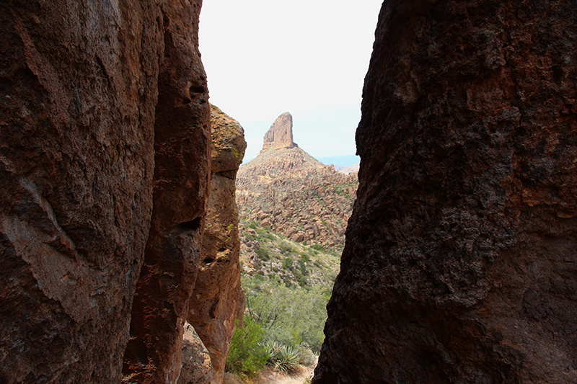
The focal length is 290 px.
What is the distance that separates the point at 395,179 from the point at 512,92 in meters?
0.99

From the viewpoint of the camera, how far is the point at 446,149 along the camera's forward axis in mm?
2193

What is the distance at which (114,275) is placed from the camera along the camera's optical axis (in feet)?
7.86

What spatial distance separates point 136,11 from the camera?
2527mm

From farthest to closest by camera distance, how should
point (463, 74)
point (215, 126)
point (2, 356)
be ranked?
point (215, 126) > point (463, 74) > point (2, 356)

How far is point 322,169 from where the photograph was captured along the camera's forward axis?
66.4m

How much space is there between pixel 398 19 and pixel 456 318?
2.59 metres

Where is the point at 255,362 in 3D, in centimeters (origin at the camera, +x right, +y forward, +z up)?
(-116, 1038, -603)

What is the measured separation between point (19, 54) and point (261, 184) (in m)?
66.1

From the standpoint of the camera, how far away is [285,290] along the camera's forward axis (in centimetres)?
1636

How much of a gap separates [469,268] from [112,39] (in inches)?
120

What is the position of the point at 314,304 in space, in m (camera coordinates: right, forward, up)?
(1.53, 17.56, -6.72)

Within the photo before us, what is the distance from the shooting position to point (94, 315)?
214 cm

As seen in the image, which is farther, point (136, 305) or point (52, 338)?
point (136, 305)

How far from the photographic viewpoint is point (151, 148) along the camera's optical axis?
3.00 m

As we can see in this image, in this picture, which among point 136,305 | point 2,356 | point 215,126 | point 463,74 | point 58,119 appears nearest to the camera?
point 2,356

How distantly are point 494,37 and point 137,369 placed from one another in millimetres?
4982

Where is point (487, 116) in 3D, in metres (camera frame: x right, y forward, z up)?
(1.39, 2.06, 0.53)

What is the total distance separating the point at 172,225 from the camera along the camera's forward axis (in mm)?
3764

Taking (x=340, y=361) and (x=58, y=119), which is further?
(x=340, y=361)

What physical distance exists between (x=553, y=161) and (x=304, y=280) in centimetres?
2466

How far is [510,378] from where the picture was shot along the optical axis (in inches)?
73.4

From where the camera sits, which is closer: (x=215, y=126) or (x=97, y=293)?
(x=97, y=293)
